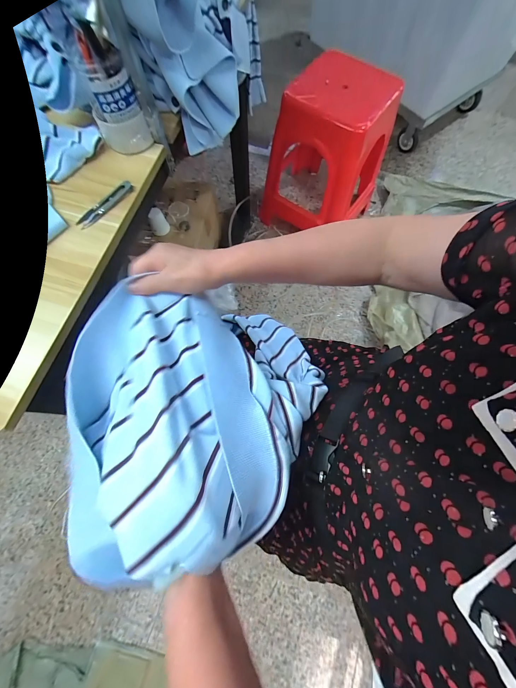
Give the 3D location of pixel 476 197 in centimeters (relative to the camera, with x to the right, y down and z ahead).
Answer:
(105.1, -70.5, 128.2)

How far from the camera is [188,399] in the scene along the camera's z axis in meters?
0.251

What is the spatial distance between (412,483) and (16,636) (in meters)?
1.317

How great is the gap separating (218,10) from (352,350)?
0.625m

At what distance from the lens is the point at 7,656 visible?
82.2 centimetres

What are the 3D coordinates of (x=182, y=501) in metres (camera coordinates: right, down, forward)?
(-0.054, 0.112, 0.188)

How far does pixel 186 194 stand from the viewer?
0.986m

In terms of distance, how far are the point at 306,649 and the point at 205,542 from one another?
1038 millimetres

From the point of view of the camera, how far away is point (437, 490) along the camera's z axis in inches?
6.63

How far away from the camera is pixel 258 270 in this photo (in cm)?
29.5

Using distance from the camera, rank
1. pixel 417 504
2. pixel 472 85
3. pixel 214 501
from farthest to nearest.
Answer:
1. pixel 472 85
2. pixel 214 501
3. pixel 417 504

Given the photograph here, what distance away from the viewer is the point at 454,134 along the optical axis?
1.499m

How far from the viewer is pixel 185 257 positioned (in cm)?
29.0

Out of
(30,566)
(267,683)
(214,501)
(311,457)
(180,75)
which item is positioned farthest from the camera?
(30,566)

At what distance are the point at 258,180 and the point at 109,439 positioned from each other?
148.9 centimetres

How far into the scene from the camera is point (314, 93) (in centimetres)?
86.9

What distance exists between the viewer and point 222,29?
0.466 metres

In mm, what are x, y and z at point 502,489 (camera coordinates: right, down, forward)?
(134, 80, 146)

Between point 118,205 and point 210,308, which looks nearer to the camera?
point 210,308

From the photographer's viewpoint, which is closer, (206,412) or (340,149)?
(206,412)

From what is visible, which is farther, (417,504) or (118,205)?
(118,205)

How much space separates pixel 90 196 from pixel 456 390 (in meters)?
0.529

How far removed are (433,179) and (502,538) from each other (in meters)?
1.735
